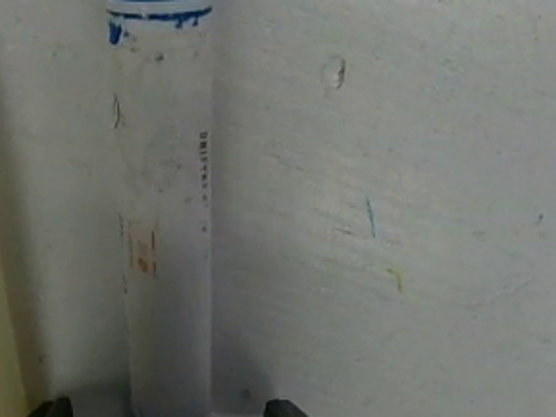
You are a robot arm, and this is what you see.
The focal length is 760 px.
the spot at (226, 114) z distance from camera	12.8 centimeters
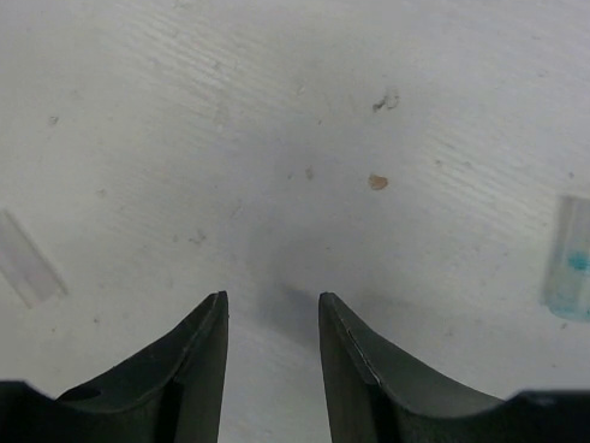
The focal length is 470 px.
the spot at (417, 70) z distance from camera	15.9 centimeters
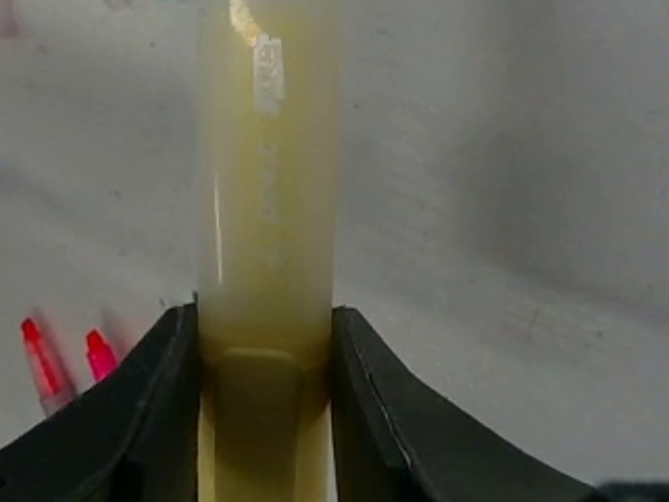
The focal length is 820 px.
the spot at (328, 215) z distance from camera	13.8 centimeters
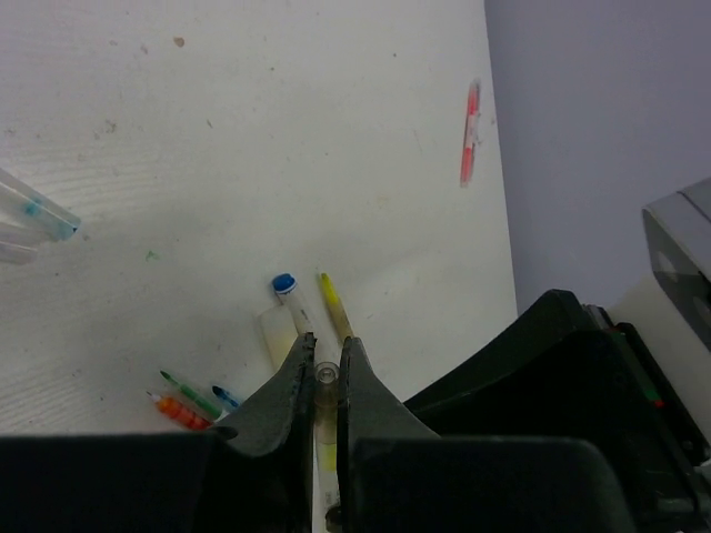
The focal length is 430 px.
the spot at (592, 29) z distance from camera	60.8 centimeters
